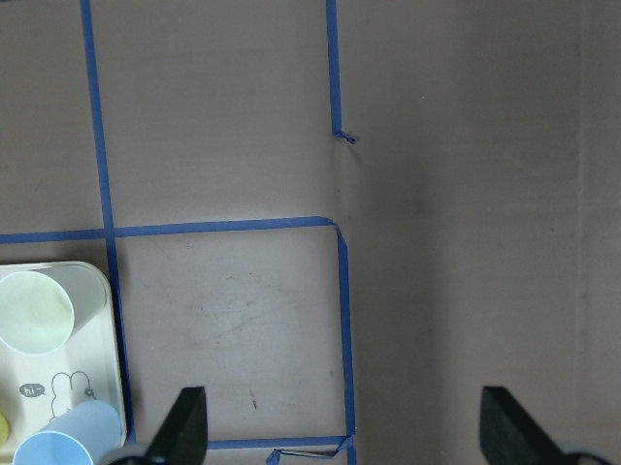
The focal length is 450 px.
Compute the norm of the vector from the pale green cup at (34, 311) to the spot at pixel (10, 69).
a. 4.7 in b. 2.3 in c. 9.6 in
c.
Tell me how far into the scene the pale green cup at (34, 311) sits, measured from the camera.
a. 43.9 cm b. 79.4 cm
a.
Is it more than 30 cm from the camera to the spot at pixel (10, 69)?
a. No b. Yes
b.
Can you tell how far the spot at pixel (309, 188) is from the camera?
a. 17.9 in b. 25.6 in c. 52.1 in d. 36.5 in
a.
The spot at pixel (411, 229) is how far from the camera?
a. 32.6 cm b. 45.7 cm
b.
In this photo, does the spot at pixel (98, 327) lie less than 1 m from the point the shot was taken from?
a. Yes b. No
a.
